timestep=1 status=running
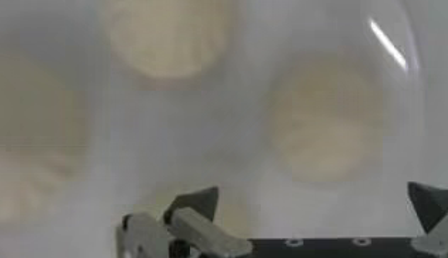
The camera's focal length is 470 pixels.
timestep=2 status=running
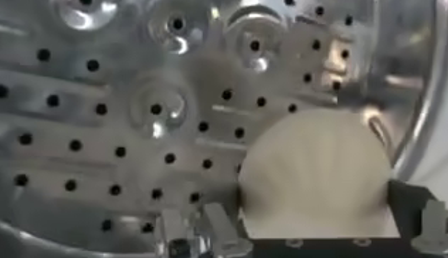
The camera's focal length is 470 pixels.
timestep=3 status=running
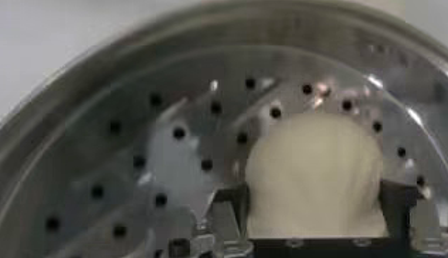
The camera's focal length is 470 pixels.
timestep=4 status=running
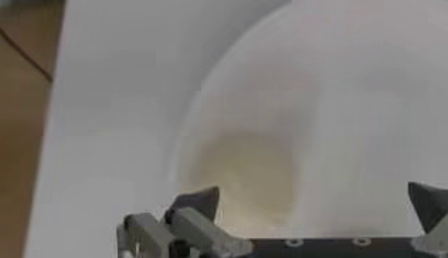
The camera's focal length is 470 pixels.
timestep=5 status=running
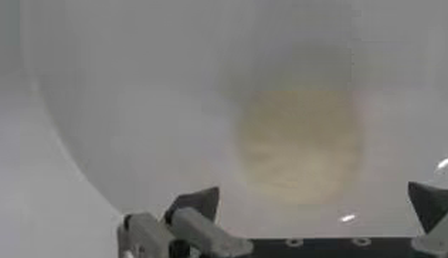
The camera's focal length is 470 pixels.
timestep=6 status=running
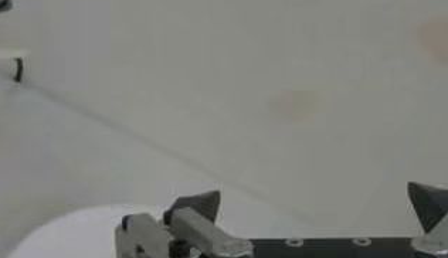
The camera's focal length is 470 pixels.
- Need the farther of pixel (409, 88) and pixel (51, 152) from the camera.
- Pixel (409, 88)
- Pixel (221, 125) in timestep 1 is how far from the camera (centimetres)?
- Approx. 29.9cm
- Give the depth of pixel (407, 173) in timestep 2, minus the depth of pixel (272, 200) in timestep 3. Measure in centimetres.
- 5.9cm
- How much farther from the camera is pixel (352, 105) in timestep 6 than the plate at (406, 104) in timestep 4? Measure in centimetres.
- 29.1cm
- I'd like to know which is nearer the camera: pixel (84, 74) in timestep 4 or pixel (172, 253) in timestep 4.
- Pixel (172, 253) in timestep 4
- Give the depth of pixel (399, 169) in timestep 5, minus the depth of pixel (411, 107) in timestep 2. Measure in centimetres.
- 4.5cm
